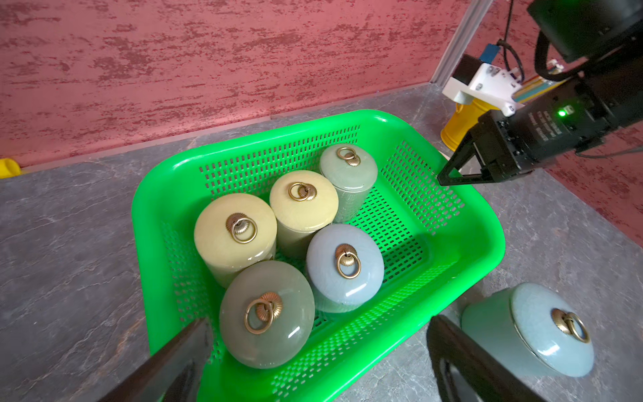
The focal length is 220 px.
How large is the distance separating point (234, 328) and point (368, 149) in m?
0.328

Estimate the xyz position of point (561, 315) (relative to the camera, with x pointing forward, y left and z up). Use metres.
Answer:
(0.222, -0.240, -0.107)

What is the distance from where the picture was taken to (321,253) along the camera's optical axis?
8.94 inches

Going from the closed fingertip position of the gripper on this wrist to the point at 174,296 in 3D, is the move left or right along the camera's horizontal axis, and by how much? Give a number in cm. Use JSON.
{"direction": "left", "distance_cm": 12.2}

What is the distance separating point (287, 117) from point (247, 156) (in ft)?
0.719

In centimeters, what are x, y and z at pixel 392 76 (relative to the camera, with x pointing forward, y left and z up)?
(62.3, -20.2, 31.8)

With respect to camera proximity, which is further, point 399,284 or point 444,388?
point 399,284

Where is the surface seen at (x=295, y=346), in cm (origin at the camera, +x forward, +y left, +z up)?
(18.5, 1.9, -11.2)

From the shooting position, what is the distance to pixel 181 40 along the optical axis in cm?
33.6

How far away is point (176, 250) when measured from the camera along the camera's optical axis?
236 mm

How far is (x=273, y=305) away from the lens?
0.615ft

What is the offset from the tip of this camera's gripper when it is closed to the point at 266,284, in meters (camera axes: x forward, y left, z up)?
(0.104, 0.046, -0.020)

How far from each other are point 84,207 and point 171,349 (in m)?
0.364

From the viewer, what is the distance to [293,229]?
0.811 ft

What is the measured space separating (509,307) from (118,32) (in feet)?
1.844

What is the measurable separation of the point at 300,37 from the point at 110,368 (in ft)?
1.678

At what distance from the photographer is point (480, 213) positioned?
28.6 cm

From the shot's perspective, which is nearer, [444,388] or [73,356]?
[444,388]

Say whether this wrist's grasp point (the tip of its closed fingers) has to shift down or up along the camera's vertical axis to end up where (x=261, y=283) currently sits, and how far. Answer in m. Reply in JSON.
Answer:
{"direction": "down", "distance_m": 0.019}

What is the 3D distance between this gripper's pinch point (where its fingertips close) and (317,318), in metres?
0.196

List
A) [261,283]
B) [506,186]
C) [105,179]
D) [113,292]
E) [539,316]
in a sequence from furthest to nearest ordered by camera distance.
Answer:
[506,186] → [105,179] → [113,292] → [539,316] → [261,283]

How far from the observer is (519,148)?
0.236m

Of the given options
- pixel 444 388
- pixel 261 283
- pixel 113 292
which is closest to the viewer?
pixel 444 388

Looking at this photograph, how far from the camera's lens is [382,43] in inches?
20.65

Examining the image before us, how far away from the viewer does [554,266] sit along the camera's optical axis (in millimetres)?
374

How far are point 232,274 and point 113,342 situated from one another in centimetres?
15.1

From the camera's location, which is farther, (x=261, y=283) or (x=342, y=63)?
(x=342, y=63)
